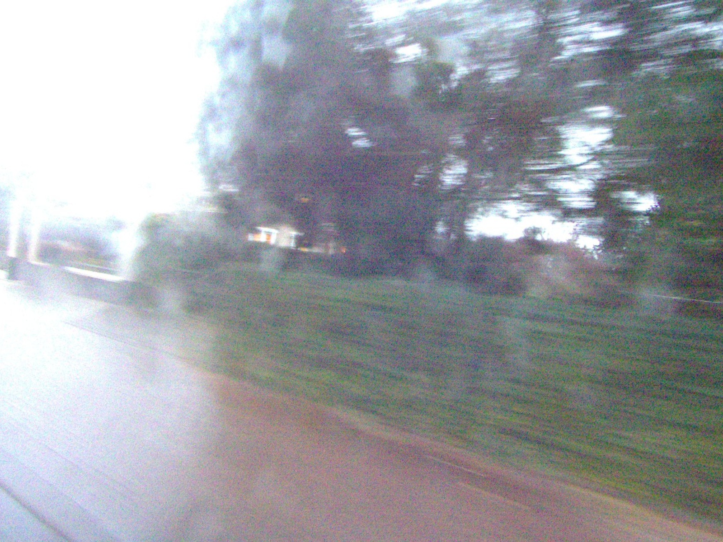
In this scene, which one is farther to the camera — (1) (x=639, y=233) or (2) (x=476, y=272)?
(2) (x=476, y=272)

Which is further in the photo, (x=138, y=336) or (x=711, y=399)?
(x=138, y=336)

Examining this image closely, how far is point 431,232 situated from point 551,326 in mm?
2231

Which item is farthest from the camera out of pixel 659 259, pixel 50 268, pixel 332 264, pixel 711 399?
pixel 50 268

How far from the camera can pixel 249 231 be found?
28.7 feet

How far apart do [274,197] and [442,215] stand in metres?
4.20

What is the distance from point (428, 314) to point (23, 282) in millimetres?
14997

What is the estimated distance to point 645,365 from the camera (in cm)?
305

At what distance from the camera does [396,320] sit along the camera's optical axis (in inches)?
161

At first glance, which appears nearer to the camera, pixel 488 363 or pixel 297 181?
pixel 488 363

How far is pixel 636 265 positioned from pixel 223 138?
7738mm

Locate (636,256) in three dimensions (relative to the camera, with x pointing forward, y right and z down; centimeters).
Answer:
(835, 524, -26)

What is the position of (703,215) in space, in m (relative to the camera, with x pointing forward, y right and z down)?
(2.73, 2.13, -0.33)

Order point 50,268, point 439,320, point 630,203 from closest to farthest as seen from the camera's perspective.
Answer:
point 630,203 < point 439,320 < point 50,268

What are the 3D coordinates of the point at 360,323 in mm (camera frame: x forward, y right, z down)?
(4282, -5, 488)

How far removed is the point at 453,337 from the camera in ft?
12.4

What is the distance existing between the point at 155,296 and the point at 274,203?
3697mm

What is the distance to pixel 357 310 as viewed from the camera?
434 centimetres

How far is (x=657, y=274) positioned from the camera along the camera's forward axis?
806 cm

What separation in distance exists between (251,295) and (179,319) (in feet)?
17.5

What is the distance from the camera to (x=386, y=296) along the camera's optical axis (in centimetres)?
412

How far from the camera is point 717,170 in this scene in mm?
2393

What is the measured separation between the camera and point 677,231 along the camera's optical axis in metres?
2.96
